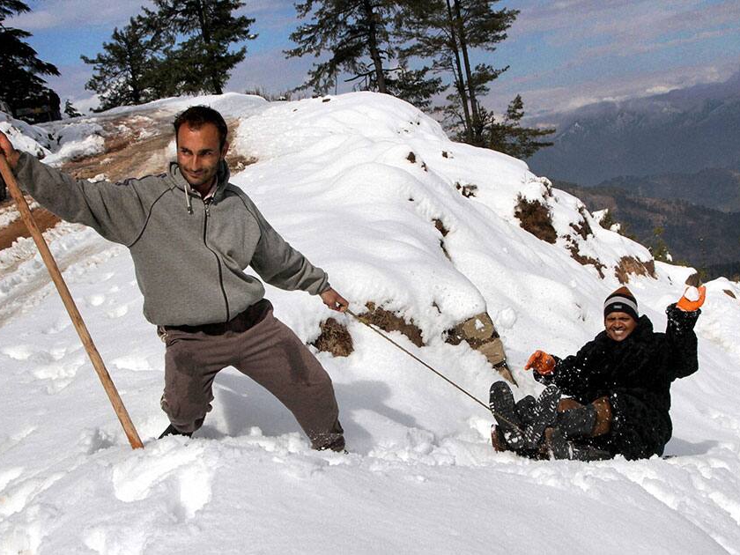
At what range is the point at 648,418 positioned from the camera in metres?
4.26

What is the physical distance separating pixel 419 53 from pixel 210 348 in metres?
25.9

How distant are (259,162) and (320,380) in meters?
11.9

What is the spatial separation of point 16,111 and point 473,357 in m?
26.1

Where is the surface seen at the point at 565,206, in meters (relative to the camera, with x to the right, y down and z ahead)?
(5.55, -2.01, 15.37)

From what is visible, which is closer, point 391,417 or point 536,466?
point 536,466

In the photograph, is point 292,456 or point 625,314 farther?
point 625,314

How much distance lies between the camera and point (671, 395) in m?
7.39

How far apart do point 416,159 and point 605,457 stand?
7769 mm

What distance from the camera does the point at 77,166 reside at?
15042 millimetres

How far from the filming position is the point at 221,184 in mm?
2832

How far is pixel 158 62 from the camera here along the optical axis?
27.4 meters

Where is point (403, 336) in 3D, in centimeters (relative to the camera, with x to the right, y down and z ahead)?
(36, 63, 580)

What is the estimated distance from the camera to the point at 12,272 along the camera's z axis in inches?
341

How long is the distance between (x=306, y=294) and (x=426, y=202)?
4.05 metres

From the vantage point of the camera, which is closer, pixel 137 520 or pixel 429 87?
pixel 137 520

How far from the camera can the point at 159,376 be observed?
173 inches

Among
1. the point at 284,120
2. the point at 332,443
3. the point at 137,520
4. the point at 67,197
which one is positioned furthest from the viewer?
the point at 284,120

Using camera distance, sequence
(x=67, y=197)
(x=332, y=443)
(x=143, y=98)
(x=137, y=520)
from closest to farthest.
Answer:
(x=137, y=520) → (x=67, y=197) → (x=332, y=443) → (x=143, y=98)

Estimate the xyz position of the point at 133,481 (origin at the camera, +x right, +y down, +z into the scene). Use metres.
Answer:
(-1.00, 0.87, 2.37)

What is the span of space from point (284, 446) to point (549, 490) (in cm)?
153

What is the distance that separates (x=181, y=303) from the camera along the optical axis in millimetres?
2772

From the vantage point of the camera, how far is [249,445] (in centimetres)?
284
